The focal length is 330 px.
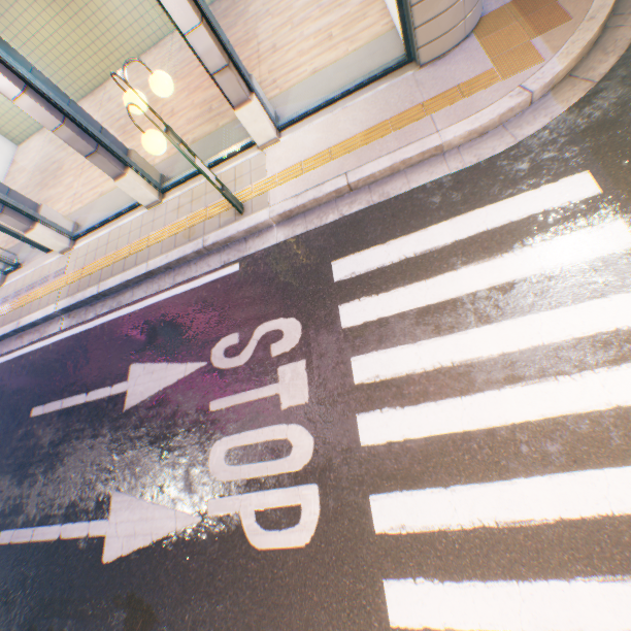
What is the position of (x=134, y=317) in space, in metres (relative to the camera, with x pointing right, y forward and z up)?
(-3.48, 6.32, -0.03)

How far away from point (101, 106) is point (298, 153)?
944 cm

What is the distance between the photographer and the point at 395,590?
3.12 metres

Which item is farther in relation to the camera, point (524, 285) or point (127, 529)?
point (127, 529)

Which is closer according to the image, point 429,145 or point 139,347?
point 429,145

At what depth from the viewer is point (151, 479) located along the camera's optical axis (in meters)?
4.76

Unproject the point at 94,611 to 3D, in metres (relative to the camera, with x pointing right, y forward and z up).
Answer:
(-2.94, 4.37, -3.94)

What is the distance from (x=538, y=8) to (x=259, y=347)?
6202mm

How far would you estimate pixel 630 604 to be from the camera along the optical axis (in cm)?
249

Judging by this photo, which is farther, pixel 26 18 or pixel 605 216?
pixel 26 18

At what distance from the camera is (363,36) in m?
6.17

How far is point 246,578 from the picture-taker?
3709 millimetres

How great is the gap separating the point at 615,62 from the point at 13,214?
10.6 metres

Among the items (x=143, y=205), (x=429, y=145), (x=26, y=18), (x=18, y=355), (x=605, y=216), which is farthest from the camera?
(x=26, y=18)

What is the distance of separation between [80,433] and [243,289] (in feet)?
12.7

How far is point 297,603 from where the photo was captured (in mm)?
3412

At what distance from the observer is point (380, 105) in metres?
5.28

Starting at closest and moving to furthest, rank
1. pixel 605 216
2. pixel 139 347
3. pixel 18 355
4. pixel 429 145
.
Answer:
pixel 605 216, pixel 429 145, pixel 139 347, pixel 18 355

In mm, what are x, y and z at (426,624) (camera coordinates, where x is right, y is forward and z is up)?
(983, 2935, -2739)

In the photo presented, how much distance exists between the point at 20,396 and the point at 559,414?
9437 mm

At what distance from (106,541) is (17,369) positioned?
16.7ft

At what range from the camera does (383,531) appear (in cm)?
333

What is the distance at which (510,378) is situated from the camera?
3.35 meters
